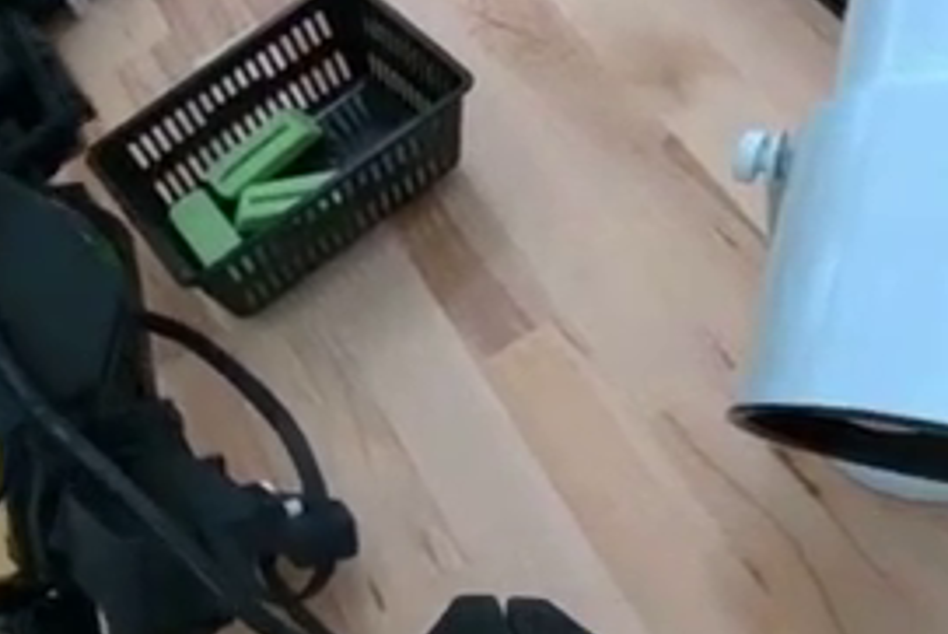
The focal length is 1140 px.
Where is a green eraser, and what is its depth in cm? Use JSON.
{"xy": [292, 131], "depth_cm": 55.6}
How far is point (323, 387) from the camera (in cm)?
50.1
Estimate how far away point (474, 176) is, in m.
0.535
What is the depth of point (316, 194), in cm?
48.8
